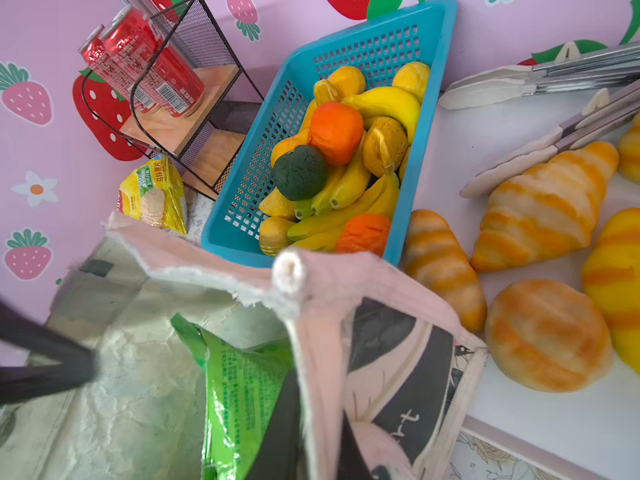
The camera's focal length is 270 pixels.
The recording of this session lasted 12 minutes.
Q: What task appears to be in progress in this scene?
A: Apparently packing groceries into a bag.
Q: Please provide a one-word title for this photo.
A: Groceries
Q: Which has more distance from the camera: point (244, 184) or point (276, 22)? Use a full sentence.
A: Of the pair point (276, 22) and point (244, 184), the one farther out is point (276, 22).
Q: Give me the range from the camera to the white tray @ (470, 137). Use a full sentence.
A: From the lens, the white tray @ (470, 137) is about 13.6 inches away.
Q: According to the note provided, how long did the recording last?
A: 12 minutes
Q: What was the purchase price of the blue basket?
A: The photo cannot show that.
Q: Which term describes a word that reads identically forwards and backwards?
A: A palindrome
